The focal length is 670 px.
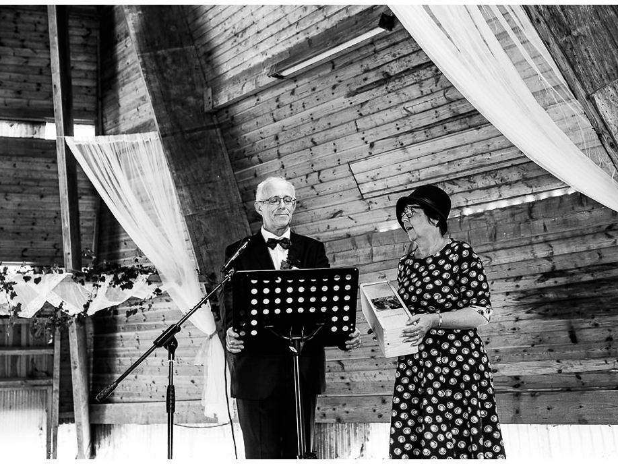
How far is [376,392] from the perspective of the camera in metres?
4.58

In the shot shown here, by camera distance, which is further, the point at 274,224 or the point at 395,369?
the point at 395,369

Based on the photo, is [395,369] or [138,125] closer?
[395,369]

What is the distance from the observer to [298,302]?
2.32m

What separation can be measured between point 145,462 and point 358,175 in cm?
261

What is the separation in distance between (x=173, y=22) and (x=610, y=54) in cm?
353

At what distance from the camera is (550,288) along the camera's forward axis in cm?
371

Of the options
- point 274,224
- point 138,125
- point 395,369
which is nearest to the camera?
point 274,224

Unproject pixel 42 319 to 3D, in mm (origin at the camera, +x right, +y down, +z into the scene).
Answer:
(-2223, 727, 5557)

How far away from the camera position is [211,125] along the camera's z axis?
5171 millimetres

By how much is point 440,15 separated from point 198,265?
2.94 metres

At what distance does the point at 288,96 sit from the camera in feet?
15.3

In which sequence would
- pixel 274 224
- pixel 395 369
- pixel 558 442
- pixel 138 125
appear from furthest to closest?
pixel 138 125
pixel 395 369
pixel 558 442
pixel 274 224

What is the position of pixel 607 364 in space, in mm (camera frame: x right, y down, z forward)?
(1543, 685, 3483)

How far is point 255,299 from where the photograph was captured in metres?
2.31

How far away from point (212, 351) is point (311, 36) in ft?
7.56

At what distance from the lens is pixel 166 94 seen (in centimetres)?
510

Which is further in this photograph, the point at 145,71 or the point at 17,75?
the point at 17,75

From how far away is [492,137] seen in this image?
12.4 feet

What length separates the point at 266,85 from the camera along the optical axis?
4.66 m

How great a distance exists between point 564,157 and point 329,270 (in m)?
1.33

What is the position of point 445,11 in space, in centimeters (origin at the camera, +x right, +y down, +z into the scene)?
(58, -94, 286)

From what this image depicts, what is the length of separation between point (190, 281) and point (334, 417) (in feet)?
4.73
